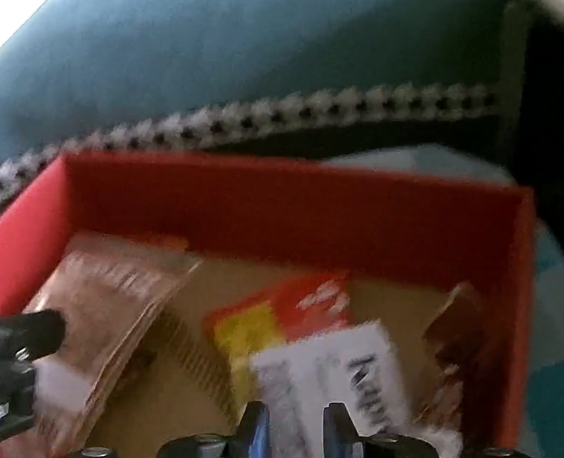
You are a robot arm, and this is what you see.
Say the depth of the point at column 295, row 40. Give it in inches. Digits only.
12.4
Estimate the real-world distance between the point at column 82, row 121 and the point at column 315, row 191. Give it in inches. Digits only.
7.1
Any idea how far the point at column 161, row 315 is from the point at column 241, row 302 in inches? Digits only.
1.8
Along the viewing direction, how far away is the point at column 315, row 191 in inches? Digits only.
10.4
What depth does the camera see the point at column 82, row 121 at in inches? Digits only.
13.0
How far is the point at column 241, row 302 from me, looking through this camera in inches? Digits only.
10.5
